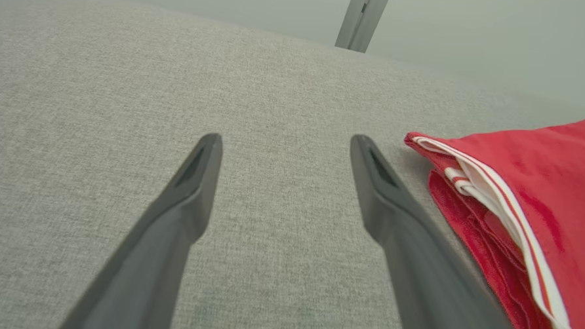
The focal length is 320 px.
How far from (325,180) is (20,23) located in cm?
32.7

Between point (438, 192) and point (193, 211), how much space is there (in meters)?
0.213

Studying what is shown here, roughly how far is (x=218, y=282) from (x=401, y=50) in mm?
713

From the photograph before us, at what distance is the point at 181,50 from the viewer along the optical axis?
0.984 feet

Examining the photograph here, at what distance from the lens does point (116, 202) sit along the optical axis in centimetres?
17.6

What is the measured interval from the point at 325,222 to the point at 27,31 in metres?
0.319

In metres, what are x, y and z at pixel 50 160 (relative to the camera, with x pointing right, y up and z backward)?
(-0.144, 0.002, -0.181)

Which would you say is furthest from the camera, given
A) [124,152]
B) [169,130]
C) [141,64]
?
[141,64]

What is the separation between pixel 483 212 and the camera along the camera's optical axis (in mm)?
223

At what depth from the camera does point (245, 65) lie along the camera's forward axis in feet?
1.001

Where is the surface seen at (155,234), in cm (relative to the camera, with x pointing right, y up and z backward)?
(-3.0, -1.5, -7.0)

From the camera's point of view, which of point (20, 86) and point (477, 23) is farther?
point (477, 23)

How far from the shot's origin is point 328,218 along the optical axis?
8.10 inches

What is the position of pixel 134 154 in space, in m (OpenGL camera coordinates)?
(-0.101, 0.006, -0.200)

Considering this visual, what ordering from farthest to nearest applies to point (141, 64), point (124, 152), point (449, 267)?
point (141, 64)
point (124, 152)
point (449, 267)

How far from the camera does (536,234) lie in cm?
20.8

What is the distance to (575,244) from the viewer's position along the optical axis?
21.1 centimetres

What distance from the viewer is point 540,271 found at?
181 mm

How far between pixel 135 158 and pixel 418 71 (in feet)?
1.174

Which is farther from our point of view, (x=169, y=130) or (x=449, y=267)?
(x=169, y=130)

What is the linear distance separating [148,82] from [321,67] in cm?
18.2

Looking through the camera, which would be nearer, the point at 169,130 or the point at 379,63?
the point at 169,130

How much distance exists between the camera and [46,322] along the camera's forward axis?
0.136 m
